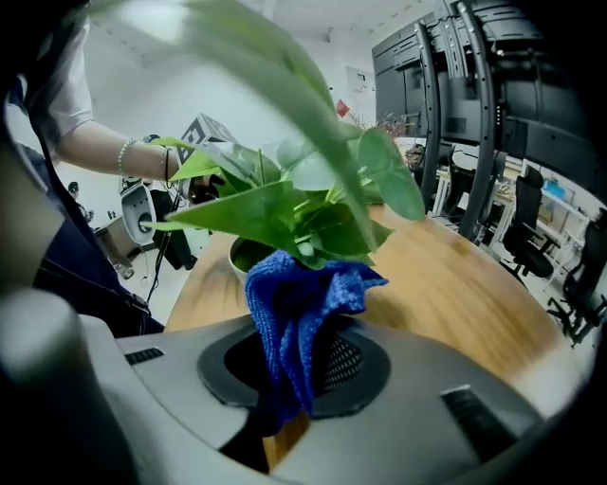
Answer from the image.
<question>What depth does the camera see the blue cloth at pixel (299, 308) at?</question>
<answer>3.5 inches</answer>
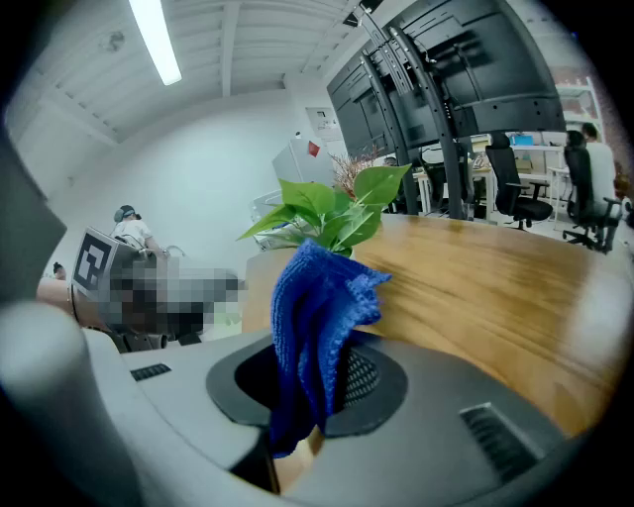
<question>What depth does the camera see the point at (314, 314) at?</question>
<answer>3.2 inches</answer>
